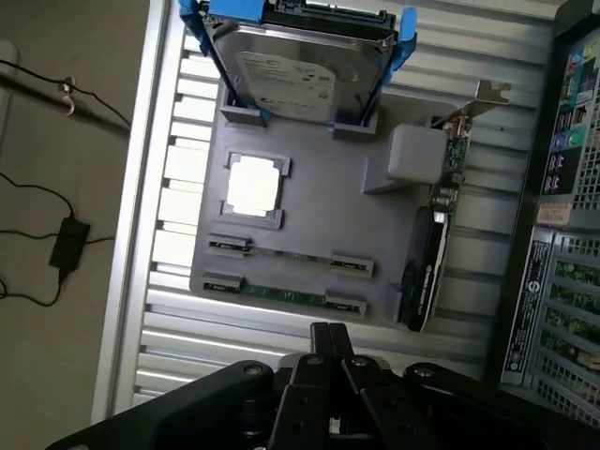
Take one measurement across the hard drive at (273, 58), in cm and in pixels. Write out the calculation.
Actual size ≈ 11.4 cm
Edges: (205, 53), (398, 68)
Size in pixels = √((398 − 205)² + (68 − 53)²) = 194 px
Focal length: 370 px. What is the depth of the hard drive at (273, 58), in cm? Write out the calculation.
Distance = focal length × actual size ÷ size in pixels = 370 × 11.4 ÷ 194 = 21.7 cm
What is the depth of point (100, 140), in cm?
119.3
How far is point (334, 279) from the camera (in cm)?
33.6
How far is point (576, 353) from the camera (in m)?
0.27
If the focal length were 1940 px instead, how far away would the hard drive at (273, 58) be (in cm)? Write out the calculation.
Distance = focal length × actual size ÷ size in pixels = 1940 × 11.4 ÷ 194 = 114.0 cm
